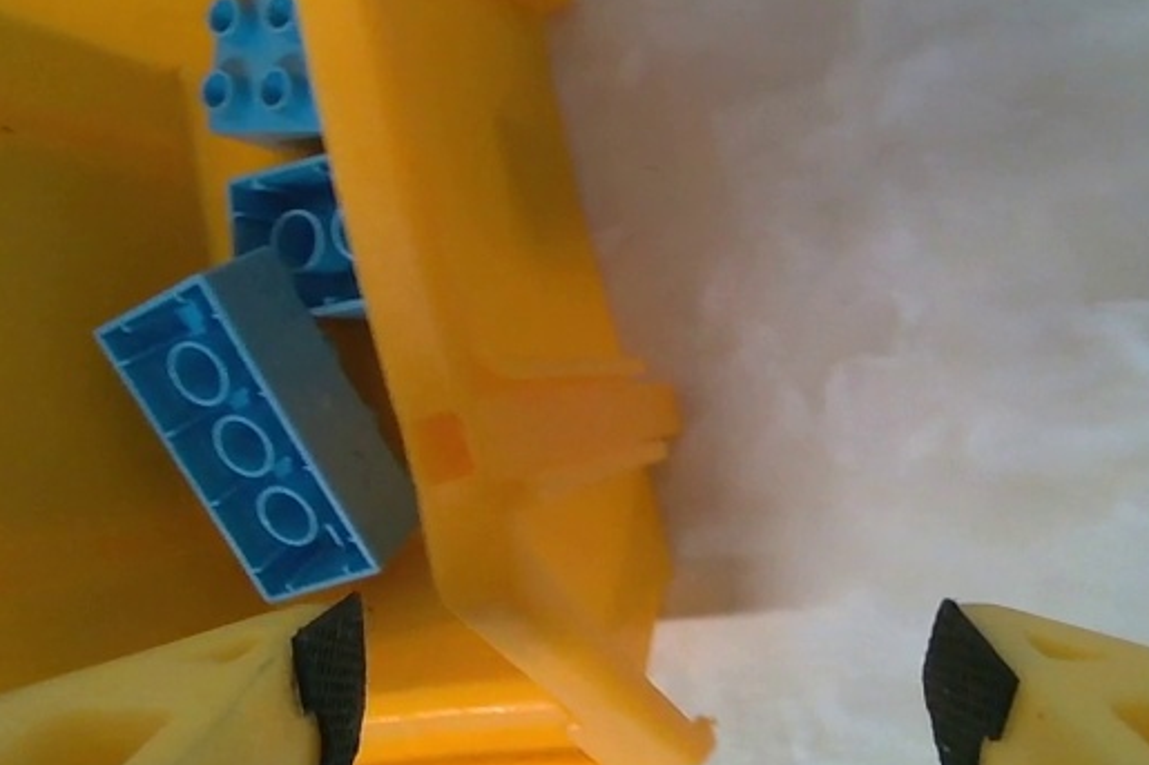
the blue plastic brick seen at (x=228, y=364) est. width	0.034 metres
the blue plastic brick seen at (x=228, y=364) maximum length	0.063 metres
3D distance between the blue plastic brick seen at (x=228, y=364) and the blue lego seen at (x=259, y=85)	0.060 metres
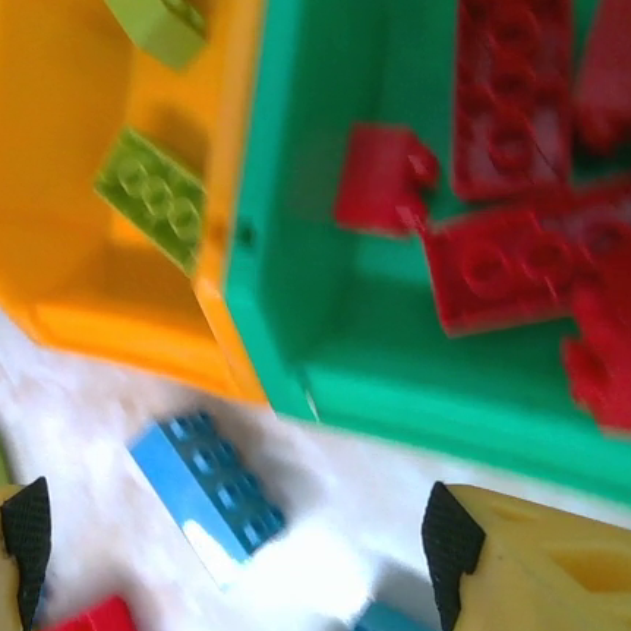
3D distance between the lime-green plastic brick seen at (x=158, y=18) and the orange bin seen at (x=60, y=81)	0.048 metres
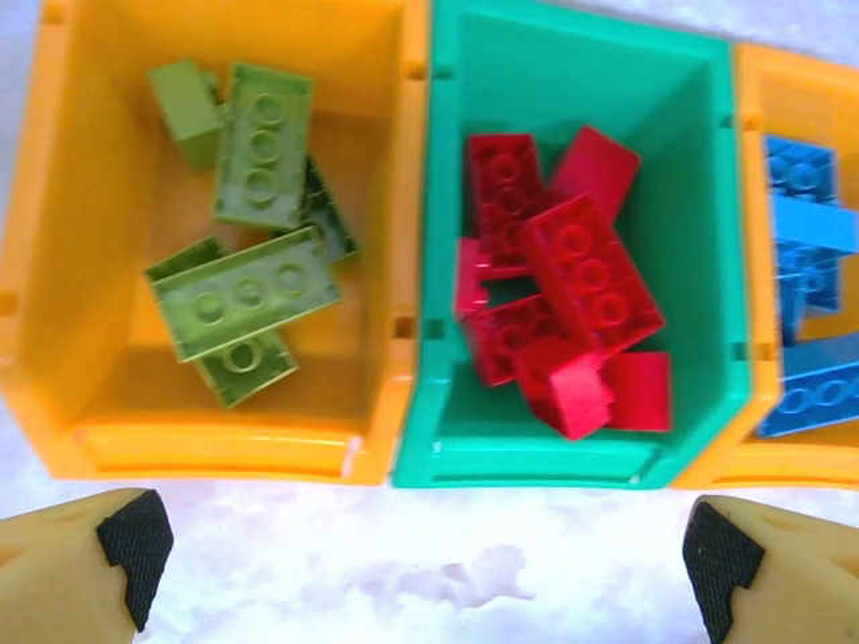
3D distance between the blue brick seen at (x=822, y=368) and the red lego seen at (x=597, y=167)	0.125 metres
